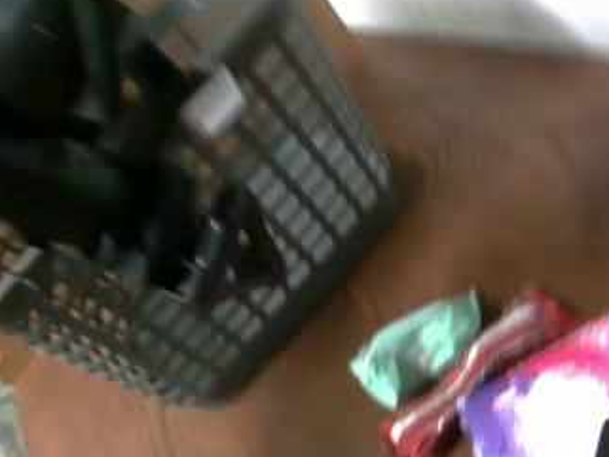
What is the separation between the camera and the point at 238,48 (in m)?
0.482

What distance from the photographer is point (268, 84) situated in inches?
20.14

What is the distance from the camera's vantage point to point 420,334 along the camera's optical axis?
0.497 metres

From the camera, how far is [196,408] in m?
0.643

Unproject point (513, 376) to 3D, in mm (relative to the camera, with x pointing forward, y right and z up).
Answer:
(413, 138, -99)

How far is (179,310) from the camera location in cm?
54.3

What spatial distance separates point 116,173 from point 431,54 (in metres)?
0.606

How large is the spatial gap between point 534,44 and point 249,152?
37.8 centimetres

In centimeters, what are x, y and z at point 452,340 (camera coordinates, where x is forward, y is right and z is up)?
(47.7, 11.3, -8.7)

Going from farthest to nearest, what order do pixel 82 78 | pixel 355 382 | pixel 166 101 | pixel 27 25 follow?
1. pixel 355 382
2. pixel 166 101
3. pixel 82 78
4. pixel 27 25

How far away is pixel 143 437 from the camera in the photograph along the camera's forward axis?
68.0 cm

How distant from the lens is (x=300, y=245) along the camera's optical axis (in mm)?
598

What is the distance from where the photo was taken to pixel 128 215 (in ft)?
1.042

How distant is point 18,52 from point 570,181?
47.1 cm

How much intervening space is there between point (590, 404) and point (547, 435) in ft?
0.101

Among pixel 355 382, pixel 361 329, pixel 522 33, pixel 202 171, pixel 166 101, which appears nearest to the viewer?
pixel 166 101

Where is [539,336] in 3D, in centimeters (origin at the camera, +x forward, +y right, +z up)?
(45.5, 17.0, -7.9)

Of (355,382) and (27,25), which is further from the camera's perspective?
(355,382)

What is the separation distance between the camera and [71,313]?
1.581ft

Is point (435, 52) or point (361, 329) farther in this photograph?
point (435, 52)

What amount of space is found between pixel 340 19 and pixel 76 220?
81.8cm

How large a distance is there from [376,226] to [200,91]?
0.341m

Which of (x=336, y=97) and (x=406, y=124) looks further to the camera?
(x=406, y=124)
